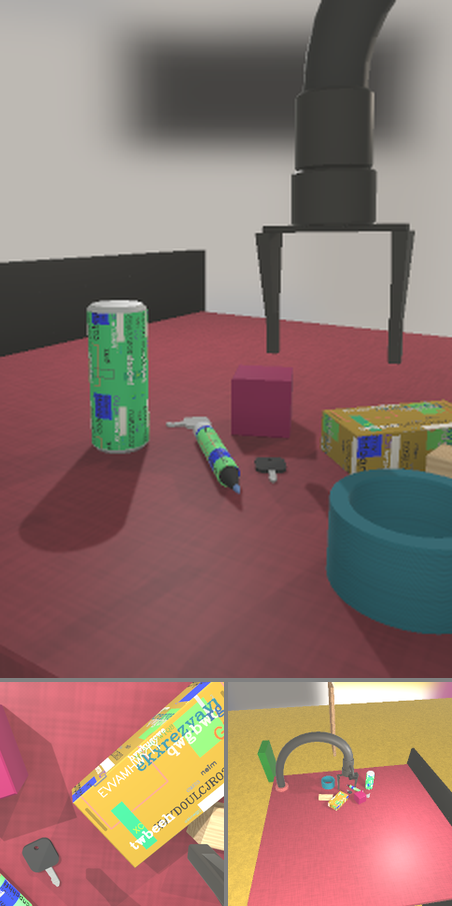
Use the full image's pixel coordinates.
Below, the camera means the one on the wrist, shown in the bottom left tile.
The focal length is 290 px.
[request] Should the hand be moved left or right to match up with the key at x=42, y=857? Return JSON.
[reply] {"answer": "left"}
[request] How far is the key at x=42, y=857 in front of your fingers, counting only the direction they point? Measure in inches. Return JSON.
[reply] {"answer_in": 3.4}
